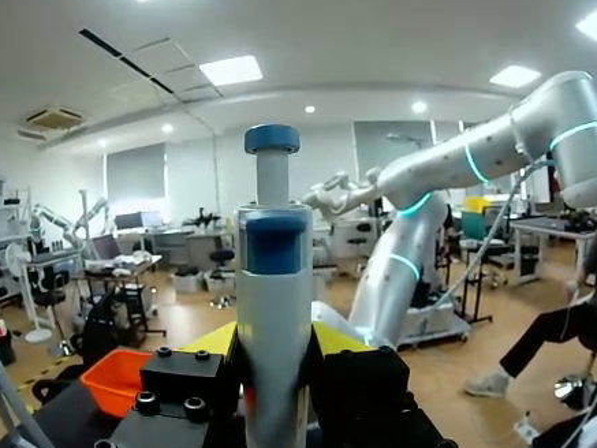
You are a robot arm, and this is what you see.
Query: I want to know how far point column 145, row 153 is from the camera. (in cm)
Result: Maybe 497.8 centimeters.
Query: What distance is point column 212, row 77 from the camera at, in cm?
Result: Close to 283.0 centimeters.
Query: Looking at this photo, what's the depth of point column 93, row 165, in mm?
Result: 5109 millimeters or so.
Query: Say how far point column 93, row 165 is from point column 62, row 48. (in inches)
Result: Roughly 173.9 inches in a straight line.
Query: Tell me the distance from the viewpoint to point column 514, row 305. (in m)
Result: Close to 2.226 meters.
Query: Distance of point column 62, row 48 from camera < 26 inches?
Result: No.
